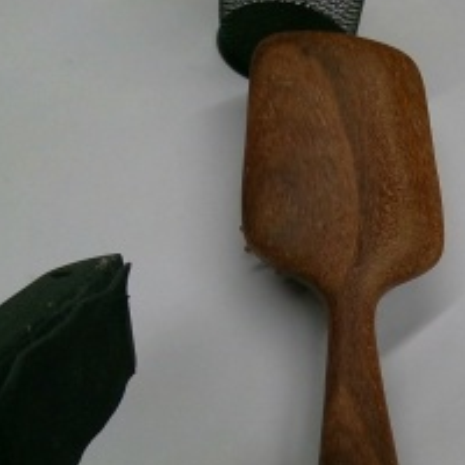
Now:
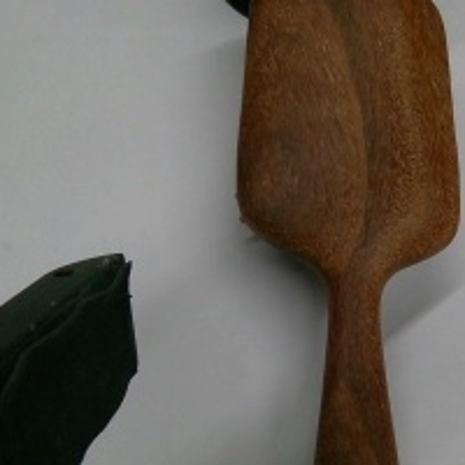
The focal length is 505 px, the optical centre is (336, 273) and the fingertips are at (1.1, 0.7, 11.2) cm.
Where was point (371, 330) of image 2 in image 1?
[367, 339]
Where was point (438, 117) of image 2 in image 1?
[420, 153]
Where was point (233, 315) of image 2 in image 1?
[239, 337]
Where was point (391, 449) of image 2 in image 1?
[390, 449]
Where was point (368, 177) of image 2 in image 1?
[359, 205]
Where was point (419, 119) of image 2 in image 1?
[403, 155]
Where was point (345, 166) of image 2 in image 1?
[338, 196]
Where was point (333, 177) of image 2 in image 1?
[328, 206]
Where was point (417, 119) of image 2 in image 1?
[401, 155]
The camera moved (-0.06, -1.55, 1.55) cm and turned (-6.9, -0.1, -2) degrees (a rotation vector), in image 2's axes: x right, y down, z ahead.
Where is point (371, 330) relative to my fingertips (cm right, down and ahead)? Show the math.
Match in image 1: (367, 339)
Lens distortion: small
Without the rotation = (367, 339) rotated by (6.9, 0.1, 2) degrees = (366, 279)
Parallax in y = 279 - 330 = -51 px
Pixels from centre = 279 - 273 = 6 px
Depth = (focal length * move down - pixels from centre * move ahead) / parallax = (505 * (-1.55) - 6 * 1.55) / (-51) = (-782.75 - 9.3) / (-51) = -792.05 / (-51) = 15.5 cm
Right of the camera = (x - centre x) * depth / focal length = (371 - 336) * 15.5 / 505 = 1.1 cm
Down from the camera = (y - centre y) * depth / focal length = (330 - 273) * 15.5 / 505 = 1.7 cm
Offset = (right, down, depth) - fingertips = (1.1, 1.7, 15.5) - (1.1, 0.7, 11.2) = (0.0, 1.0, 4.3) cm
Would the fingertips close on that exact spot? no
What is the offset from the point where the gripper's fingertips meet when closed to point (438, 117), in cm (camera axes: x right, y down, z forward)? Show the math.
Match in image 1: (420, 153)
Lens distortion: small
Without the rotation = (420, 153) rotated by (6.9, 0.1, 2) degrees = (429, 90)
Parallax in y = 90 - 117 = -27 px
Pixels from centre = 90 - 273 = -183 px
Depth = (focal length * move down - pixels from centre * move ahead) / parallax = (505 * (-1.55) - (-183) * 1.55) / (-27) = (-782.75 - (-283.65)) / (-27) = -499.1 / (-27) = 18.5 cm
Right of the camera = (x - centre x) * depth / focal length = (438 - 336) * 18.5 / 505 = 3.7 cm
Down from the camera = (y - centre y) * depth / focal length = (117 - 273) * 18.5 / 505 = -5.7 cm
Offset = (right, down, depth) - fingertips = (3.7, -5.7, 18.5) - (1.1, 0.7, 11.2) = (2.6, -6.4, 7.3) cm
Would the fingertips close on that exact spot? no
